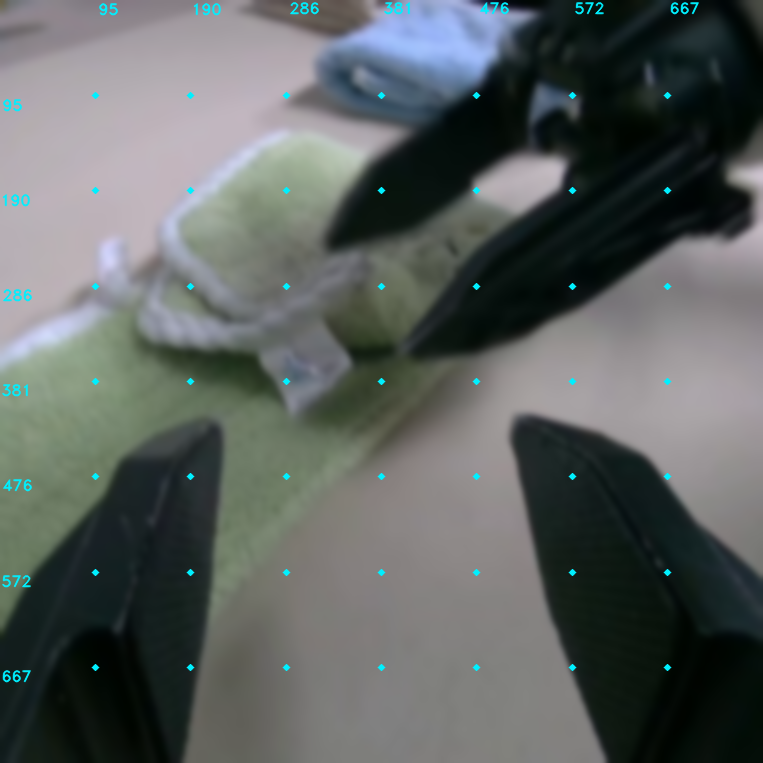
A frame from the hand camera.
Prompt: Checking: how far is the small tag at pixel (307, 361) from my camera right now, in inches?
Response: Somewhere near 7.5 inches.

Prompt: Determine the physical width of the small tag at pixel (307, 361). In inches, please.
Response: I'd put it at 0.9 inches.

